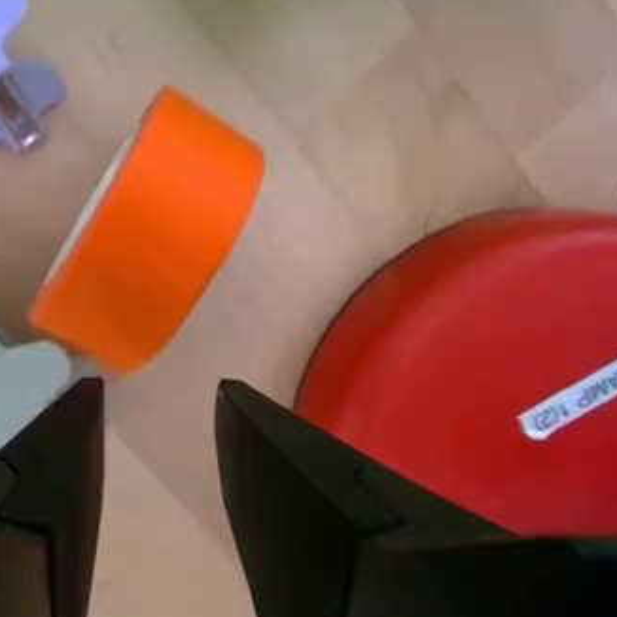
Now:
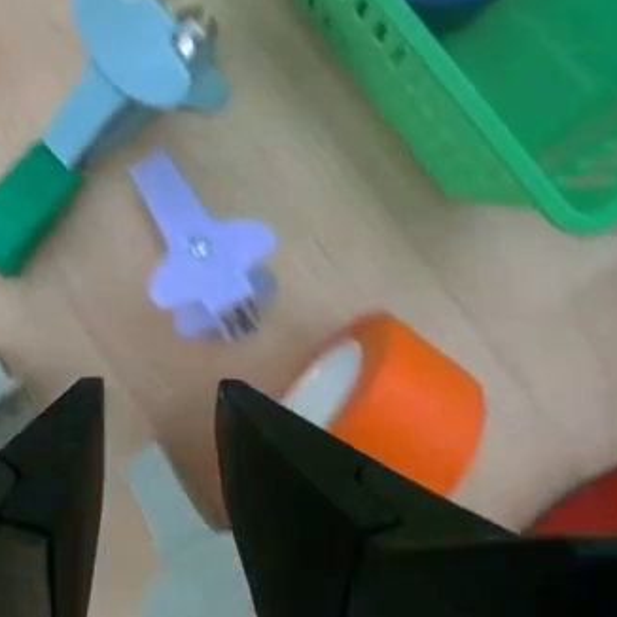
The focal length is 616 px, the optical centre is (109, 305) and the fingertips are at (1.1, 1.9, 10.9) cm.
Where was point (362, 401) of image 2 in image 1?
[128, 169]
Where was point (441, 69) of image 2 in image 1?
out of view
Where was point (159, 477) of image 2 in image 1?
out of view
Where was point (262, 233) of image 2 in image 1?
out of view
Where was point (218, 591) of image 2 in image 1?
[6, 411]
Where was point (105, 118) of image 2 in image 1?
out of view
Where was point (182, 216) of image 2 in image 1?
out of view
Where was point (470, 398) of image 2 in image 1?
[248, 158]
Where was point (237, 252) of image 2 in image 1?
out of view
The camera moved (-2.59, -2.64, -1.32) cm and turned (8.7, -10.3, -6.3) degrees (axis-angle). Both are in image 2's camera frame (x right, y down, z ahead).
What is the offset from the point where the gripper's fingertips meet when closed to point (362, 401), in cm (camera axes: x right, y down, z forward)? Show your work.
In image 1: (128, 169)
Lens distortion: small
Corrected for the turn = (128, 169) rotated by (-8.7, 10.3, 6.3) degrees = (249, 272)
Shift in y = 272 - 401 = -129 px
Pixels from centre = 272 - 305 = -33 px
Depth = (focal length * move down - pixels from centre * move ahead) / shift = (616 * (-2.64) - (-33) * (-1.32)) / (-129) = (-1626.24 - 43.56) / (-129) = -1669.8 / (-129) = 12.9 cm
Right of the camera = (x - centre x) * depth / focal length = (362 - 109) * 12.9 / 616 = 5.3 cm
Down from the camera = (y - centre y) * depth / focal length = (401 - 305) * 12.9 / 616 = 2.0 cm
Offset = (right, down, depth) - fingertips = (5.3, 2.0, 12.9) - (1.1, 1.9, 10.9) = (4.2, 0.1, 2.0) cm
Is that point where the fingertips would close? no
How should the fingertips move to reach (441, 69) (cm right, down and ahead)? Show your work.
In image 1: out of view, so can't triangulate
Estimated depth ~ 12.2 cm
Right of the camera = (x - centre x) * depth / focal length = (441 - 109) * 12.2 / 616 = 6.6 cm
Down from the camera = (y - centre y) * depth / focal length = (69 - 305) * 12.2 / 616 = -4.7 cm
Offset = (right, down, depth) - fingertips = (6.6, -4.7, 12.2) - (1.1, 1.9, 10.9) = (5.5, -6.6, 1.3) cm
Is that point where the fingertips would close? no
